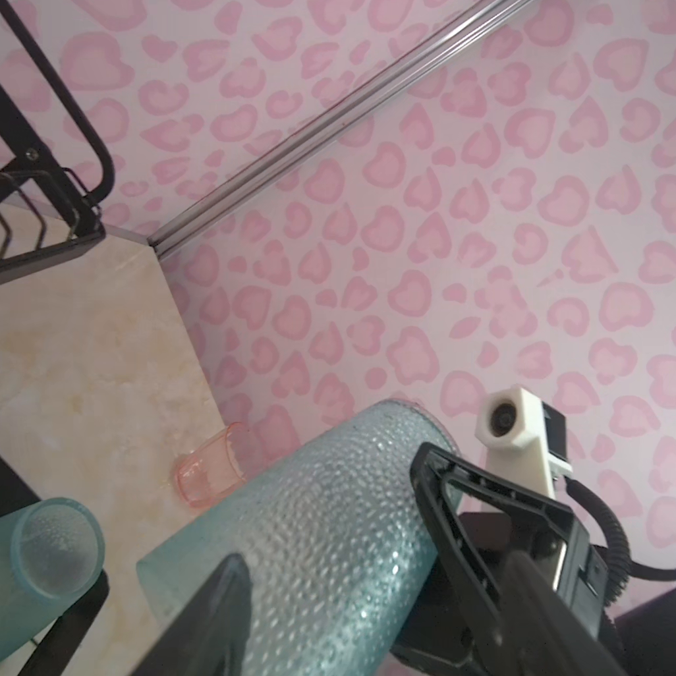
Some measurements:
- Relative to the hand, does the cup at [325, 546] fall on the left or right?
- Left.
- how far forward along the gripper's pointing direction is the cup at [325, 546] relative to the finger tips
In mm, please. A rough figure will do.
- 31 mm.
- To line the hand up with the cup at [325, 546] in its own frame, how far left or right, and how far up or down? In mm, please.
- Left: 15 mm, down: 31 mm.
